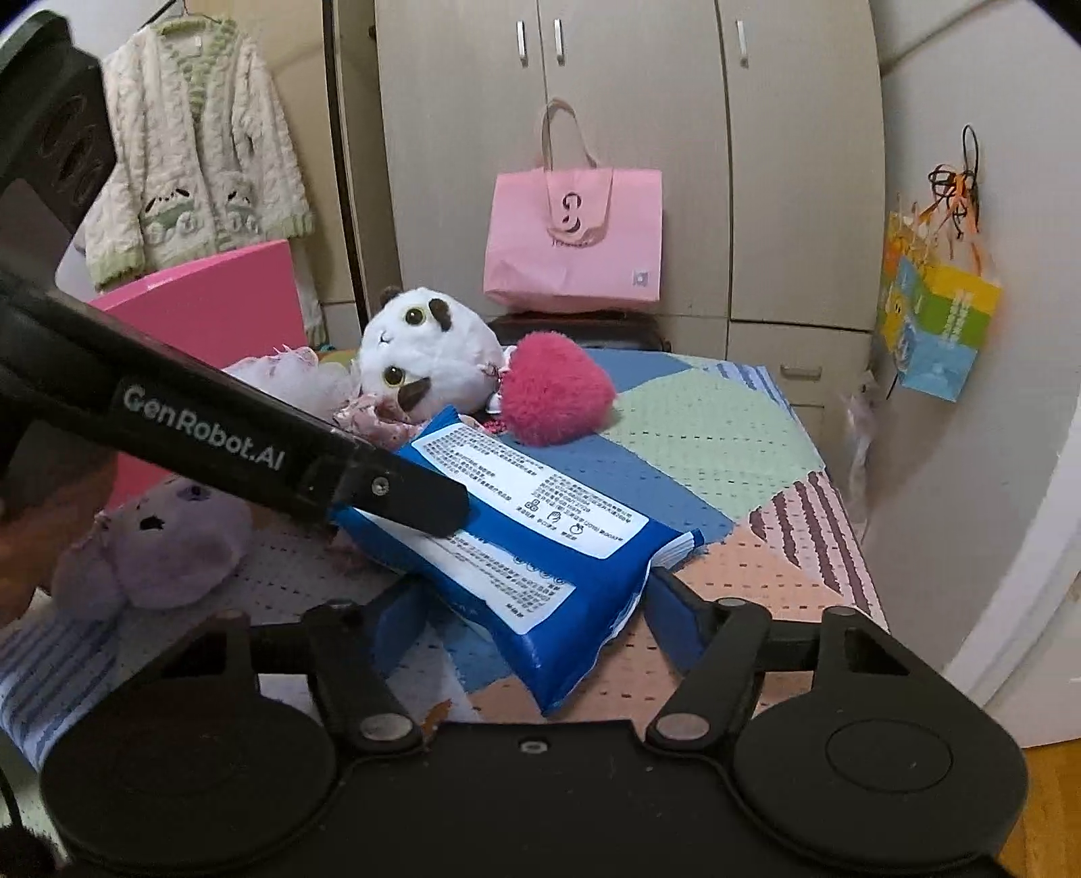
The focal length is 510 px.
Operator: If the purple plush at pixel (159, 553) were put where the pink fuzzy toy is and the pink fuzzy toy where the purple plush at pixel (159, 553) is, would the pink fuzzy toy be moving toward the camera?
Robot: yes
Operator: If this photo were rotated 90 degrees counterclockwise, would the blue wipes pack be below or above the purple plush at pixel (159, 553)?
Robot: above
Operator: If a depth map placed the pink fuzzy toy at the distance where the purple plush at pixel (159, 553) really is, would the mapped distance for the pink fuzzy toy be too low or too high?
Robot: too low
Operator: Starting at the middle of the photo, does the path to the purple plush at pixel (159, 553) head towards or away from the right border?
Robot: away from
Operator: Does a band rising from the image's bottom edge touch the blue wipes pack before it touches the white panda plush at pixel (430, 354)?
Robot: yes
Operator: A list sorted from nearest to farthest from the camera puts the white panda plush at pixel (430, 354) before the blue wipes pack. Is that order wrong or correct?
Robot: wrong
